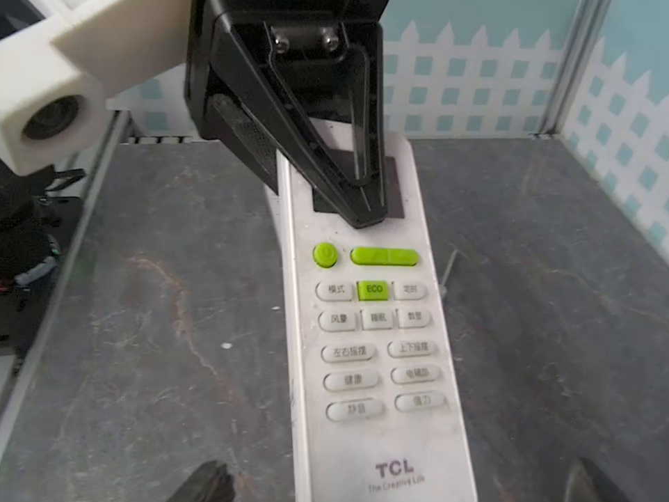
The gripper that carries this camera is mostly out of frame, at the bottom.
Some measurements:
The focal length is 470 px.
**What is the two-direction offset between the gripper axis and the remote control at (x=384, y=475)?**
Left by 0.1 inches, down by 1.4 inches.

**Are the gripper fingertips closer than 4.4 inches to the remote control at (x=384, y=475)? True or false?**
True.

